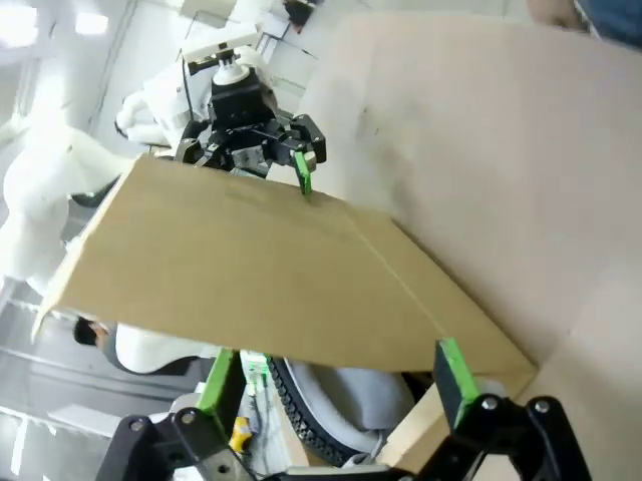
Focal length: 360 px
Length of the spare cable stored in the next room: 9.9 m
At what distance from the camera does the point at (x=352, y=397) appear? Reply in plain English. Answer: The point at (x=352, y=397) sits 23 cm from the camera.
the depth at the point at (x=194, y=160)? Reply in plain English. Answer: Looking through the camera, the point at (x=194, y=160) is about 35 cm away.
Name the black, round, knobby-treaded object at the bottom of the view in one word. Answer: Tyre
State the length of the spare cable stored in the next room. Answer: The spare cable is 9.9 m long.
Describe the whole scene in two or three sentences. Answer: A black gripper with green-tipped fingers is at the bottom of the view, near a large brown cardboard panel, with another similar gripper at the panel's far edge. Below the panel, a black knobby tyre and a grey object can be seen beside a pale tan surface. White robot-like machines and a person are in the bright, blurry background.
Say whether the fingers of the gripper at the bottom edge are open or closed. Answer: The gripper's fingers are open, with a wide gap between them.
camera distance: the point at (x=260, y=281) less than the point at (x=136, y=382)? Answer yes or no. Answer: yes
